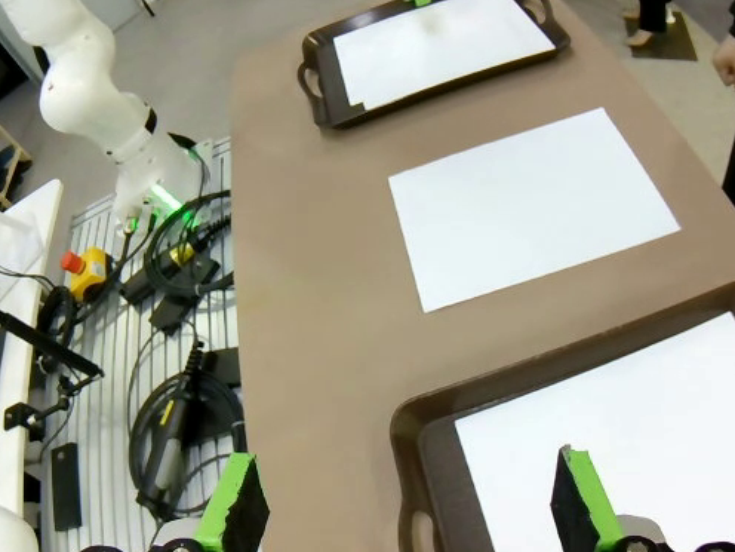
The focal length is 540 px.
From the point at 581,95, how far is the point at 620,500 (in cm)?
51.7

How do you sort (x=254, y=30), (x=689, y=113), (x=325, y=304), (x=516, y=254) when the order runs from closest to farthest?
(x=516, y=254) < (x=325, y=304) < (x=689, y=113) < (x=254, y=30)

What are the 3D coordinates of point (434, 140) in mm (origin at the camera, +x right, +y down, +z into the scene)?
(89, -182, 697)

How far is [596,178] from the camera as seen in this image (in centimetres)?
58.2

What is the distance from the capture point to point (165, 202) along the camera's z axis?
37.31 inches

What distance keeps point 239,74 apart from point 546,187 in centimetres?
64.8

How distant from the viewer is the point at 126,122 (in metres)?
0.841

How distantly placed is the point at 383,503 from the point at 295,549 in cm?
10.1

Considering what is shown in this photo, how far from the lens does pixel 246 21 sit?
3.167 metres

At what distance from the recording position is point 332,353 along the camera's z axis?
1.888 ft

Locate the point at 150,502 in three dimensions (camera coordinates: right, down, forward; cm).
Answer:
(-30.7, 31.0, 65.7)

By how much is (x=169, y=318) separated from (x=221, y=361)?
14.5cm

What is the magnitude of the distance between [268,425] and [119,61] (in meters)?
4.013

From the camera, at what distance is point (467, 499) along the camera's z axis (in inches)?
17.43

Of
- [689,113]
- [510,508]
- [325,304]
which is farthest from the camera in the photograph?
[689,113]

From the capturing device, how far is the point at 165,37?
3.520 metres

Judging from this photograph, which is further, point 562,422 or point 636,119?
point 636,119

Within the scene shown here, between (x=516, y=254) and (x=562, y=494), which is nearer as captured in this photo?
(x=562, y=494)

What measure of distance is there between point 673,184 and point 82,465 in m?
0.989

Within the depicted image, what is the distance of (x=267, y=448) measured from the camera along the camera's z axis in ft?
1.778

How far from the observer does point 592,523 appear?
0.096 m

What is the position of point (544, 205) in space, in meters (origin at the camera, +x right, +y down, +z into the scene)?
(0.202, -0.082, 0.586)

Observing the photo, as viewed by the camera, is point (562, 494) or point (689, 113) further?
point (689, 113)
